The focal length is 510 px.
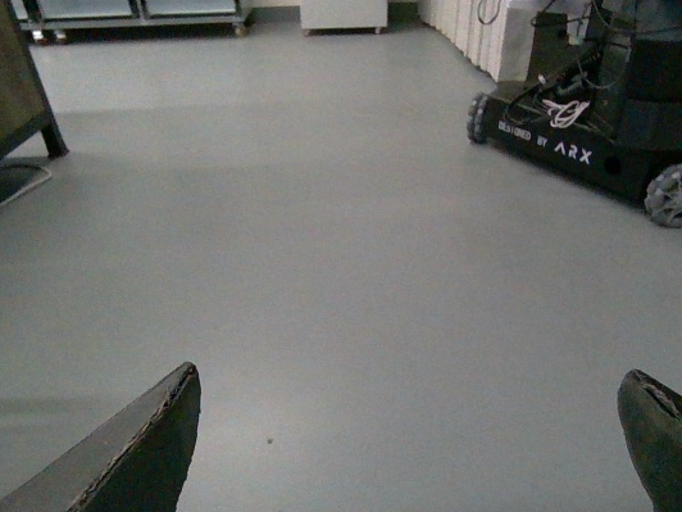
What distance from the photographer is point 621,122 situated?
1089mm

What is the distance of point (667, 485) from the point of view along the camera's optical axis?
0.082m

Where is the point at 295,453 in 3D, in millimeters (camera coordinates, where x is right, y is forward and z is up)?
(-63, 701, -273)

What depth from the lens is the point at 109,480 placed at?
0.232 feet

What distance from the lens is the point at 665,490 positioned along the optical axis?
82 millimetres

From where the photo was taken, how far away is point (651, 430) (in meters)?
0.085

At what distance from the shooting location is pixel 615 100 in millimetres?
1097

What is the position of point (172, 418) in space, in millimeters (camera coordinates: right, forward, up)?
(-28, 86, -27)

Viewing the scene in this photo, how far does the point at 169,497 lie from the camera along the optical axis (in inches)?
3.46

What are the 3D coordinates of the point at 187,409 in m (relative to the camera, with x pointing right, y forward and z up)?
(-0.028, 0.094, -0.028)

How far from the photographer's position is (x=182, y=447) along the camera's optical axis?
0.091 metres

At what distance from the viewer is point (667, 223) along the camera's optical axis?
3.875ft
